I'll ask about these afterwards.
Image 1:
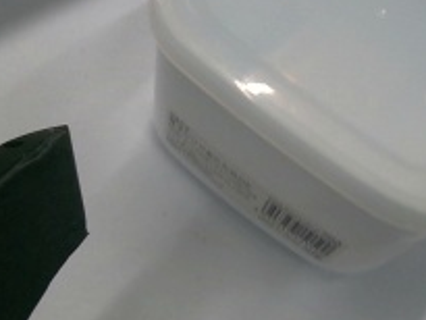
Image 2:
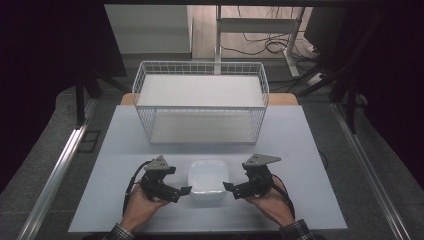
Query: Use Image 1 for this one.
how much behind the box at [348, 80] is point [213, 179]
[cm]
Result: 3.6 centimetres
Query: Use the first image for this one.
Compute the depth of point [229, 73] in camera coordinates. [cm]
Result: 11.6 centimetres
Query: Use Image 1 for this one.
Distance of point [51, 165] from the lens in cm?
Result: 8.1 centimetres
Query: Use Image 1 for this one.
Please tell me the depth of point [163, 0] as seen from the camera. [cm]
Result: 12.5 centimetres
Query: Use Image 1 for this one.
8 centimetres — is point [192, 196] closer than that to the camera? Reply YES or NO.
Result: NO
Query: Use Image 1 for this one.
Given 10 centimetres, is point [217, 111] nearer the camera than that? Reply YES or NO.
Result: NO
